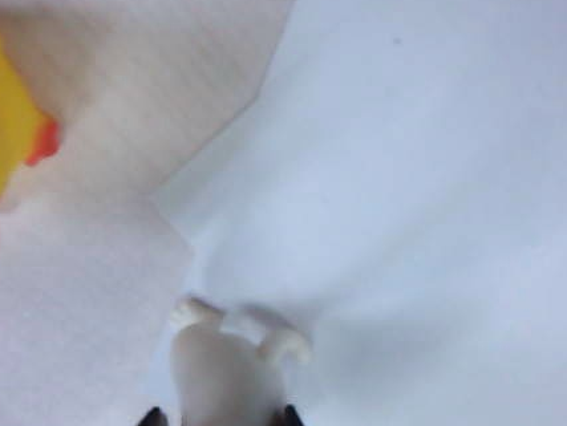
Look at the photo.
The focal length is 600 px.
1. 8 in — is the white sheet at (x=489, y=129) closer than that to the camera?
yep
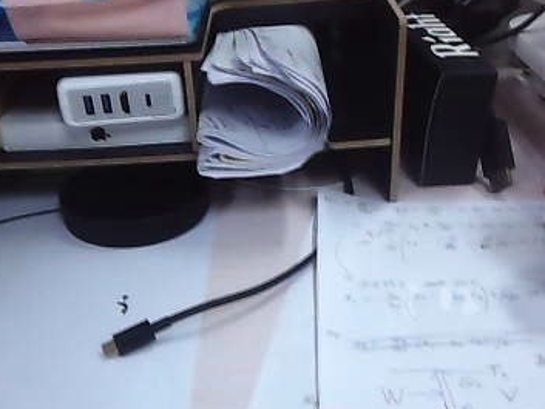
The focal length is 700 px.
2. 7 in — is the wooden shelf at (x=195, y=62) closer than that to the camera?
nope
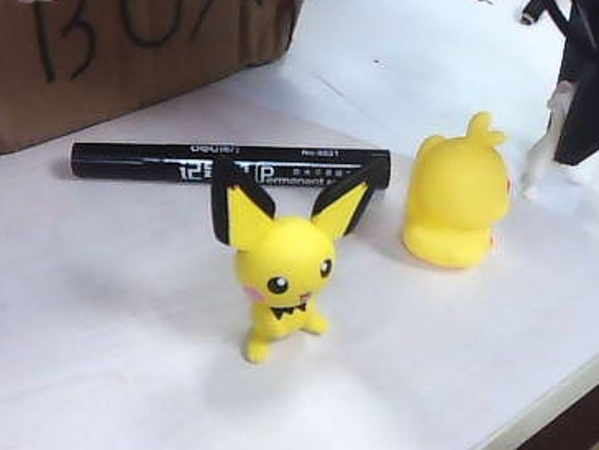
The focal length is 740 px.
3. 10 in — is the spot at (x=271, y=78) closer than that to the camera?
nope
